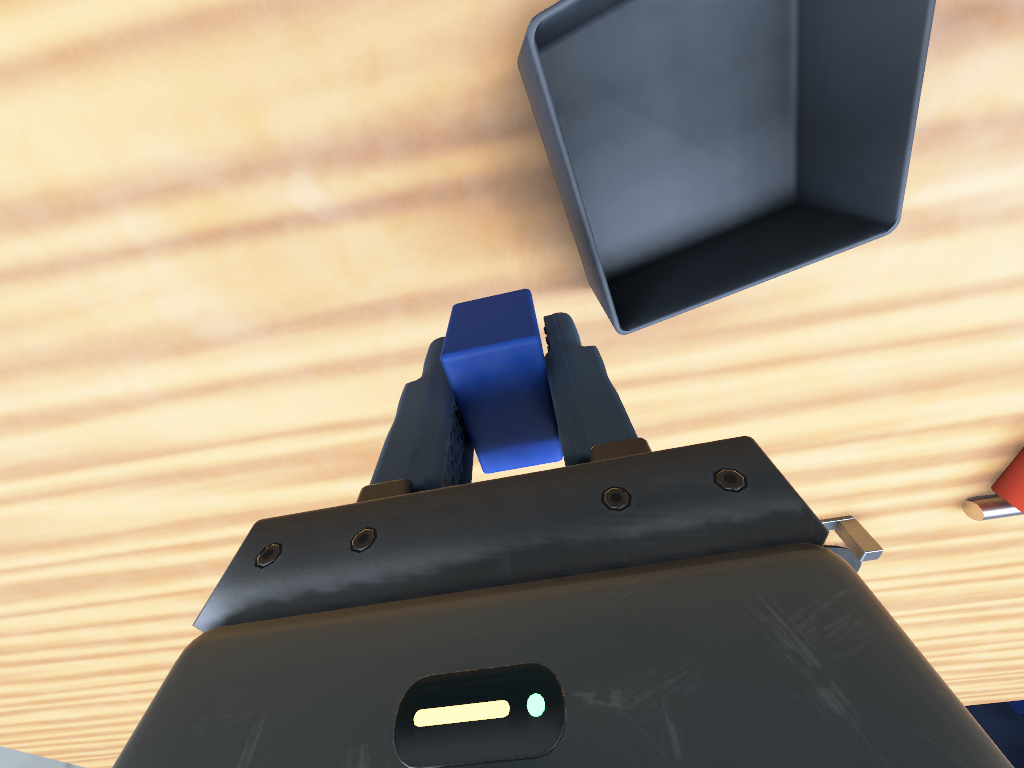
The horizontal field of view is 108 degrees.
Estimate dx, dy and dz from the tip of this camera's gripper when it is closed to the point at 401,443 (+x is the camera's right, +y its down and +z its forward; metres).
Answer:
(-0.027, 0.028, -0.056)

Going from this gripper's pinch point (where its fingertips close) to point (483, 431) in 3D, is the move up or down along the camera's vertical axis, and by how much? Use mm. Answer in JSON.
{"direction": "down", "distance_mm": 28}

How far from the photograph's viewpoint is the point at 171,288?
0.259 meters

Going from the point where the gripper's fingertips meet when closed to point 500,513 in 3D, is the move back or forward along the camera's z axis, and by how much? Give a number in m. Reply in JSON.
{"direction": "back", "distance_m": 0.091}

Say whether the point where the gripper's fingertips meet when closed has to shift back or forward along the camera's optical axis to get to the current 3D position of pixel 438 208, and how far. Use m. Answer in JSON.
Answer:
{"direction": "forward", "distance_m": 0.082}

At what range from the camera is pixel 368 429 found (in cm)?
33.8

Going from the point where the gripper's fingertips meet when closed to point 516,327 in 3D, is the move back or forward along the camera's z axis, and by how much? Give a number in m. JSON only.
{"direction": "back", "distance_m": 0.042}

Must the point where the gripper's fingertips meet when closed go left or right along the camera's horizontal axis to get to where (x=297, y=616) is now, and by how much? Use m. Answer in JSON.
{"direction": "left", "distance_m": 0.030}

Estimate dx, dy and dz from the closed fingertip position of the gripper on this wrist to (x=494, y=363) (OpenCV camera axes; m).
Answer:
(-0.003, 0.006, -0.045)

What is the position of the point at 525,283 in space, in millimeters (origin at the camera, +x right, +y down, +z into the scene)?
(10, -72, 265)

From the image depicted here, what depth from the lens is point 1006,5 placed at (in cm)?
19.0

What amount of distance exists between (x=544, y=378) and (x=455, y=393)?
0.028 meters

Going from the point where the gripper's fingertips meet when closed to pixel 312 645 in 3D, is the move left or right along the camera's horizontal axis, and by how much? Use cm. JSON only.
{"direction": "left", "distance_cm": 2.5}

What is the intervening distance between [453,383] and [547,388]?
0.094ft

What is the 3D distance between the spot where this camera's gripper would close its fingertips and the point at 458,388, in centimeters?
4.4

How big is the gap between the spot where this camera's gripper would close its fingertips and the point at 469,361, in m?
0.047

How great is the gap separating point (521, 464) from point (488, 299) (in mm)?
61

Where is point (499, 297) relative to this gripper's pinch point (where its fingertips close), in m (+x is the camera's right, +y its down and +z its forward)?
(-0.002, -0.019, -0.019)

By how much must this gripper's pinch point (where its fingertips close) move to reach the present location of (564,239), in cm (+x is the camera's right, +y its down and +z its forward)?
(3.8, -8.5, 9.6)

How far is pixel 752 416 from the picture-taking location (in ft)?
1.133
